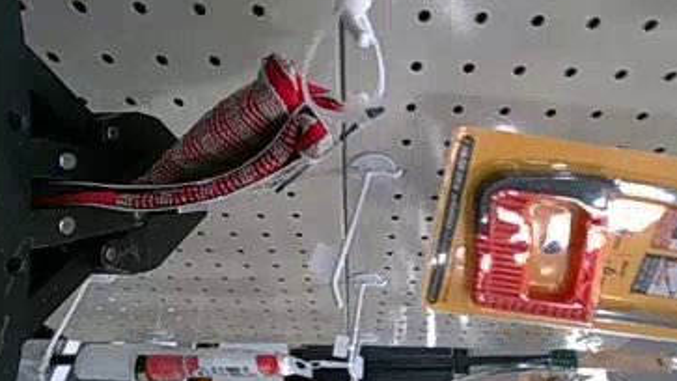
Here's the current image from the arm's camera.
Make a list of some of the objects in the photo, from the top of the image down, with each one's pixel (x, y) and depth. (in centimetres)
white pegboard hook: [373, 165], 28.1 cm
white pegboard hook: [366, 281], 42.3 cm

